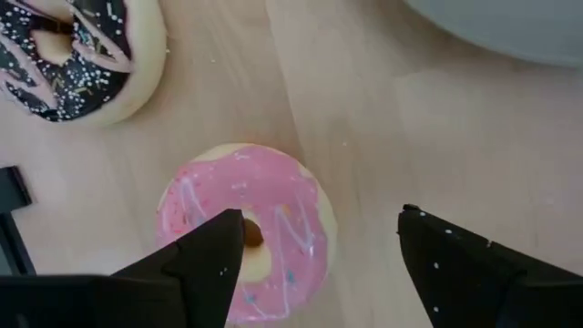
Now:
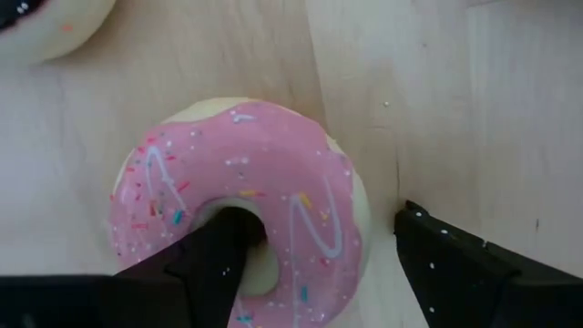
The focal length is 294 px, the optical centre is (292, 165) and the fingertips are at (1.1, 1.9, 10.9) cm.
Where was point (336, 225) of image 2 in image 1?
[307, 226]
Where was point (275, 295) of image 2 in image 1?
[270, 279]
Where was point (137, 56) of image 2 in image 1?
[174, 116]
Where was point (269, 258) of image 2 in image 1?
[264, 251]
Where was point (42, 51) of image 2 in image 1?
[112, 119]
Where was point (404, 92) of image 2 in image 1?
[356, 133]
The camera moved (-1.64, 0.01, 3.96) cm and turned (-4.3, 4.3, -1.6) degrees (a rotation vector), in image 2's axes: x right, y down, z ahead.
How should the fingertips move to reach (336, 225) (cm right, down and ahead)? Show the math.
Same point in image 1: (307, 226)
Lens distortion: small
Corrected for the turn = (307, 226) rotated by (4.3, -4.3, 1.6) degrees = (283, 203)
Shift in x = 283 - 336 = -53 px
Pixels from centre = 283 - 292 = -9 px
Depth = (focal length × move right - pixels from centre × move ahead) / shift = (294 × (-1.64) - (-9) × 3.96) / (-53) = (-482.16 - (-35.64)) / (-53) = -446.52 / (-53) = 8.4 cm
Right of the camera = (x - centre x) × depth / focal length = (336 - 292) × 8.4 / 294 = 1.3 cm
Down from the camera = (y - centre y) × depth / focal length = (225 - 165) × 8.4 / 294 = 1.7 cm
From the fingertips = (right, down, depth) - fingertips = (1.3, 1.7, 8.4) - (1.1, 1.9, 10.9) = (0.2, -0.2, -2.5) cm
Is that point where the fingertips would close? yes
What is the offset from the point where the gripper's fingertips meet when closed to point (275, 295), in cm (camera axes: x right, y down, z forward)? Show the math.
Same point in image 1: (270, 279)
Lens distortion: small
Corrected for the turn = (270, 279) rotated by (4.3, -4.3, 1.6) degrees = (246, 254)
Shift in y = 254 - 295 = -41 px
Pixels from centre = 254 - 165 = 89 px
Depth = (focal length × move down - pixels from centre × move ahead) / shift = (294 × 0.01 - 89 × 3.96) / (-41) = (2.94 - 352.44) / (-41) = -349.5 / (-41) = 8.5 cm
Right of the camera = (x - centre x) × depth / focal length = (275 - 292) × 8.5 / 294 = -0.5 cm
Down from the camera = (y - centre y) × depth / focal length = (295 - 165) × 8.5 / 294 = 3.8 cm
From the fingertips = (right, down, depth) - fingertips = (-0.5, 3.8, 8.5) - (1.1, 1.9, 10.9) = (-1.6, 1.9, -2.4) cm
Is that point where the fingertips would close? maybe
